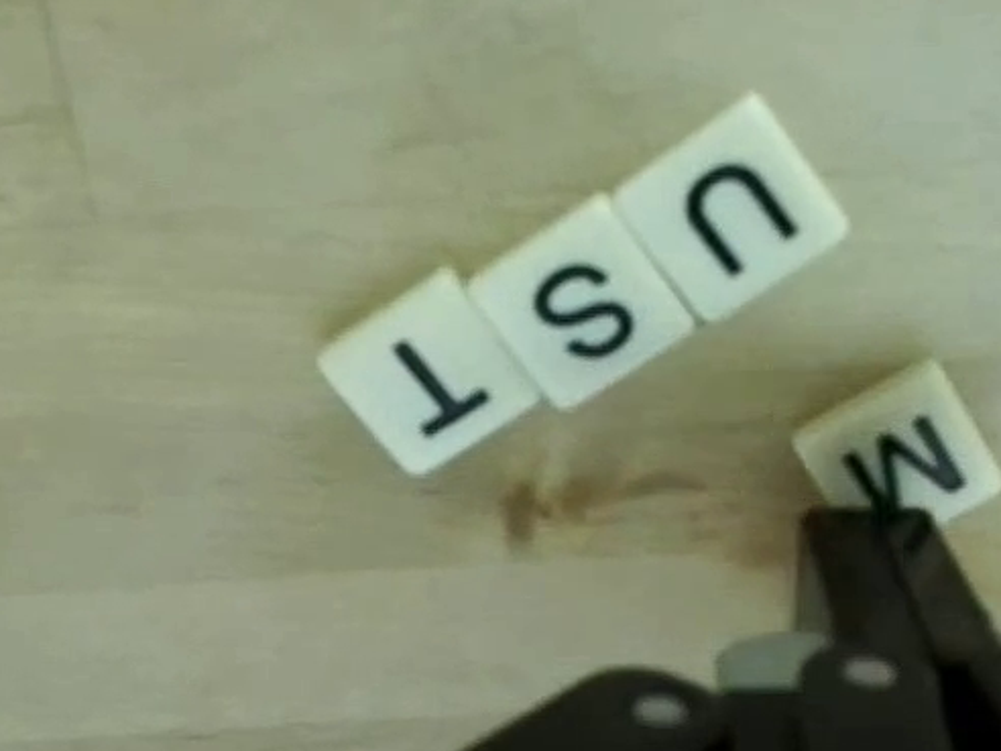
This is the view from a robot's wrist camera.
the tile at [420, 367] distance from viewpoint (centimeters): 16.4
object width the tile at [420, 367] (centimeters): 1.9
